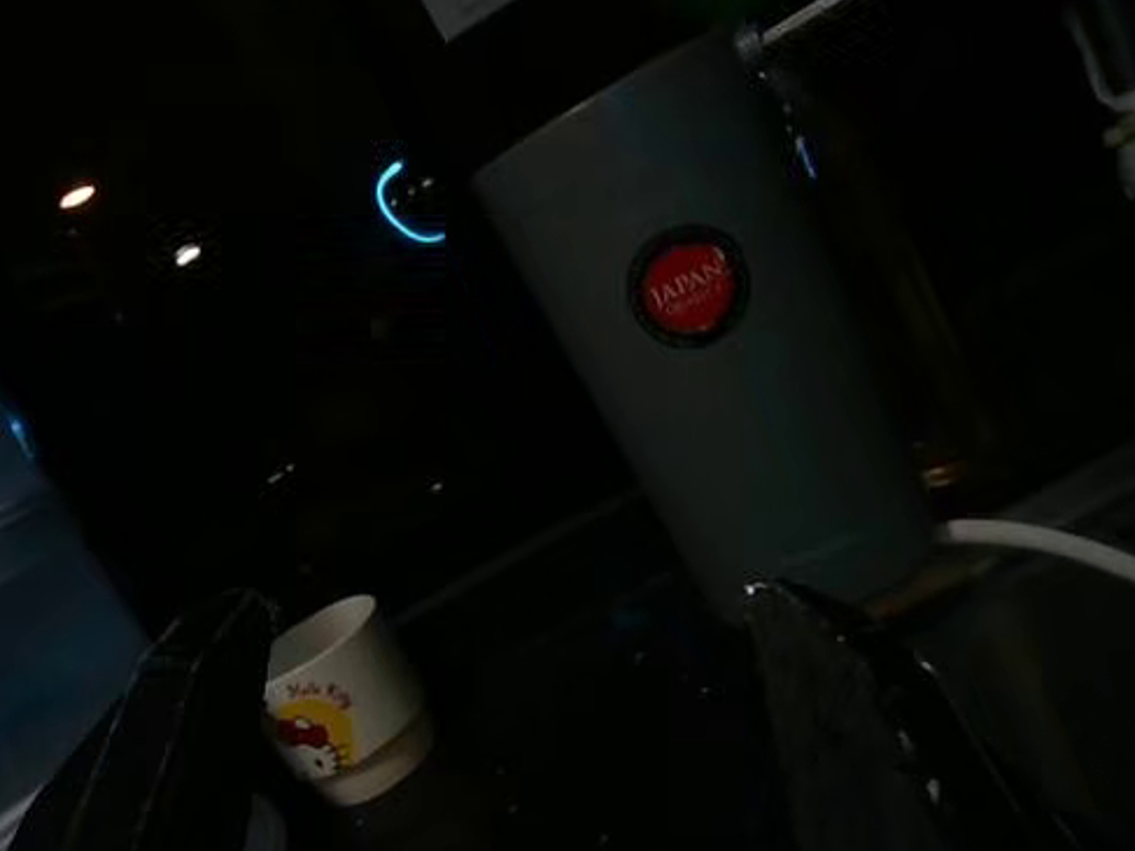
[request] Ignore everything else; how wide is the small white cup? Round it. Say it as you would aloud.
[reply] Eight centimetres.
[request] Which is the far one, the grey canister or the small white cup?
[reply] The small white cup.
